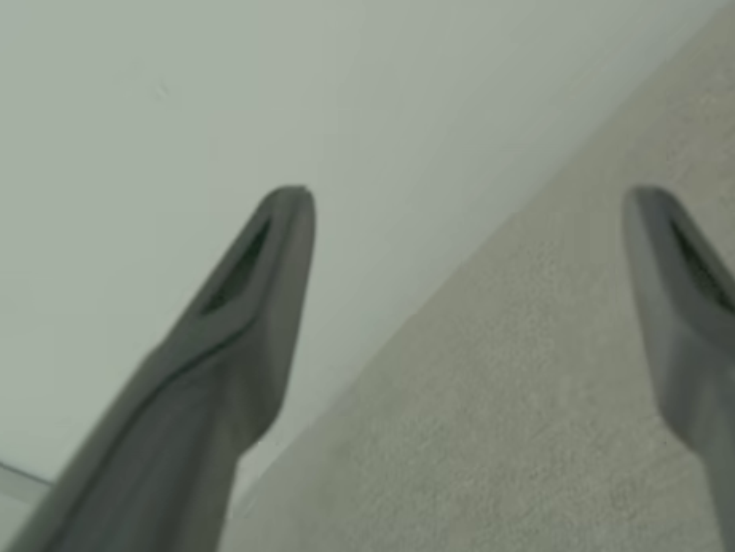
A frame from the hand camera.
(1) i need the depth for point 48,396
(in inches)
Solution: 39.5 in
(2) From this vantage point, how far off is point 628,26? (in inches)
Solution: 22.3 in
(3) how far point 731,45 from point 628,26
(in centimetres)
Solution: 23.7 cm
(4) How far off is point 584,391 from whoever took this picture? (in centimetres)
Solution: 31.7 cm
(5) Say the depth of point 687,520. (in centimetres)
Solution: 23.9 cm
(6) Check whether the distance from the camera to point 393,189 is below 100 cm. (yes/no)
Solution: yes
